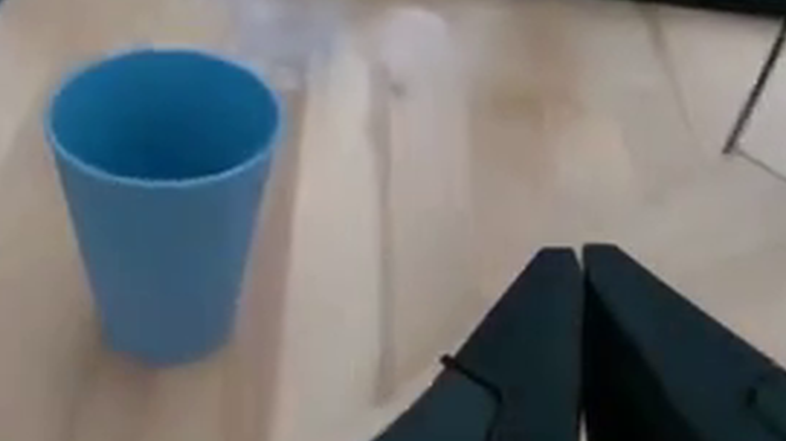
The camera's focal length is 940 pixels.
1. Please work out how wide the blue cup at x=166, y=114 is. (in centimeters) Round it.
roughly 7 cm
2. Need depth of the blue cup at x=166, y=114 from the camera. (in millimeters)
roughly 370 mm
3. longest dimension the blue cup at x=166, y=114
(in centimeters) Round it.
roughly 12 cm
